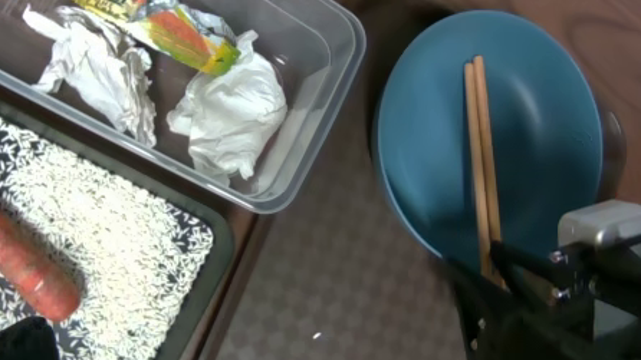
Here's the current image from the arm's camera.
For this image, determine the depth of the spot at (38, 112).
11.7 inches
Which of the two, the spot at (525, 73) or the spot at (358, 55), is further from the camera?
the spot at (525, 73)
What's the range from the camera to the spot at (86, 56)?
11.2 inches
What depth does the camera see the spot at (234, 93) at?
12.6 inches
If you stretched a string from the spot at (358, 55) straight to the spot at (86, 56), how long would it be?
6.8 inches
Quick one: depth of the spot at (487, 16)?
14.9 inches
